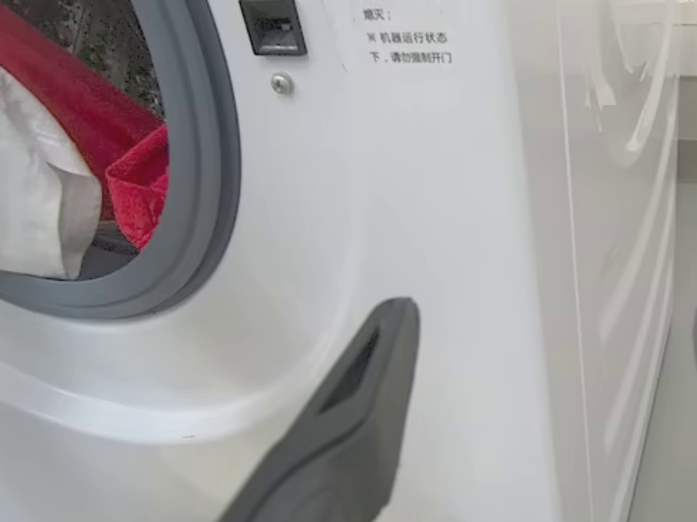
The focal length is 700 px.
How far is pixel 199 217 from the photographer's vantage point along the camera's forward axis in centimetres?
33.9

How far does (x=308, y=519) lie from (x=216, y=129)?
0.248 metres

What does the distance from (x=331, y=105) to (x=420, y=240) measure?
61mm

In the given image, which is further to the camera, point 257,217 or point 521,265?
point 257,217

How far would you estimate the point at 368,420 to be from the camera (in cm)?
7.8

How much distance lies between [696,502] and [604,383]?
0.844 feet

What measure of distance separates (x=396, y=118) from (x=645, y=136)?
0.234 m

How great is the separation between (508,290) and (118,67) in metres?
0.497

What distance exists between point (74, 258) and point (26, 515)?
0.303 meters

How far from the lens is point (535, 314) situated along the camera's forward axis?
25.4 cm

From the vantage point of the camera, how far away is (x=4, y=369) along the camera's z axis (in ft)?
1.691

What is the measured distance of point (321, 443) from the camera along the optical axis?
75 mm

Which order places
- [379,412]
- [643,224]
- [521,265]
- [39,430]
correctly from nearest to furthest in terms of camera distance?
[379,412] < [521,265] < [643,224] < [39,430]

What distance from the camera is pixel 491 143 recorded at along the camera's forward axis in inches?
8.61

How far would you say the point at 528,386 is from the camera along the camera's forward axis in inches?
10.86

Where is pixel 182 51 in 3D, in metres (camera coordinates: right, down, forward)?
(-0.062, -0.081, 0.282)

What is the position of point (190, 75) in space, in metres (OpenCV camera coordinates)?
(-0.060, -0.073, 0.287)

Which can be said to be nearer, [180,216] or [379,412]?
[379,412]

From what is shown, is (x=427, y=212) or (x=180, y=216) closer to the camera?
(x=427, y=212)

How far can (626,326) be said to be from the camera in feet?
1.342

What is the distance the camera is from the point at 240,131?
0.300 meters

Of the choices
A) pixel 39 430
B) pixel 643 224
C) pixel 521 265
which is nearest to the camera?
pixel 521 265

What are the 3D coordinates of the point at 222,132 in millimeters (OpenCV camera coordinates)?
(-51, -53, 302)
